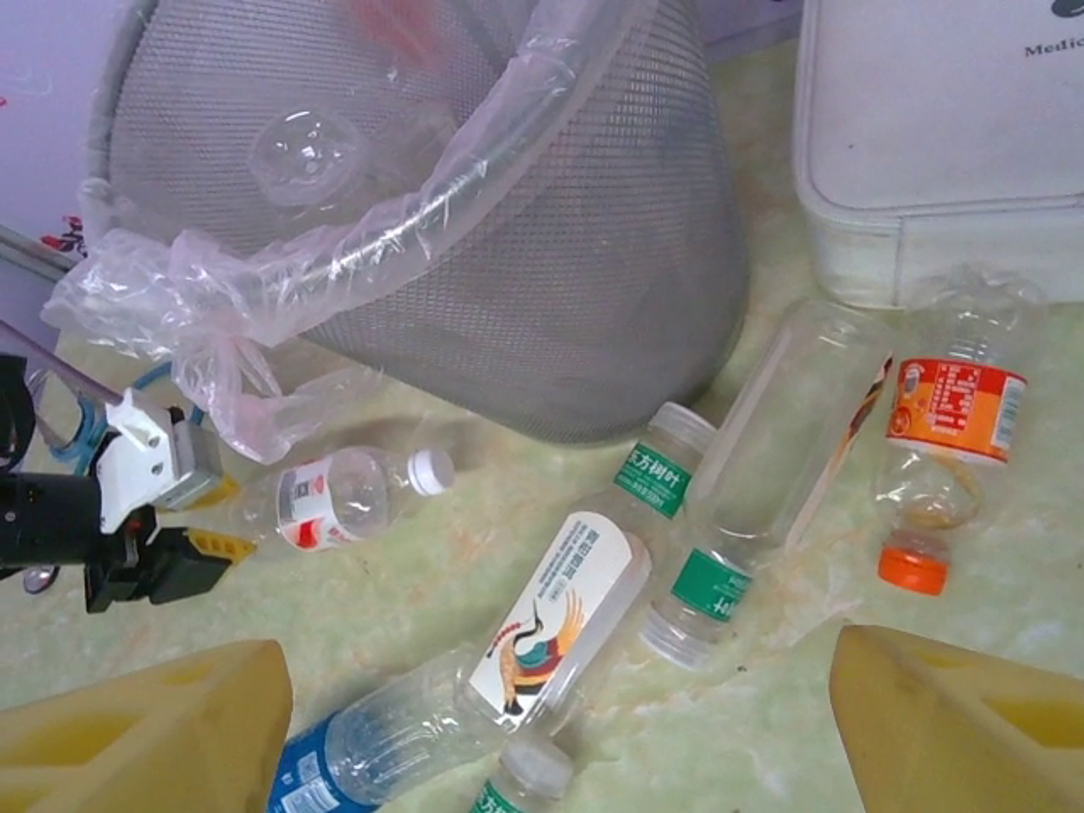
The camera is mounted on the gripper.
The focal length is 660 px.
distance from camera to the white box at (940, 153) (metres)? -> 0.316
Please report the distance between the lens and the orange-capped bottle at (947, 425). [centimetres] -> 30.7
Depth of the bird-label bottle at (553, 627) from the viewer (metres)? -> 0.353
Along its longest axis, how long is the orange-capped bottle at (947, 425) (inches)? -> 6.5
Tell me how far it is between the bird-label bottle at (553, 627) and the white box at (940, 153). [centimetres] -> 30.7
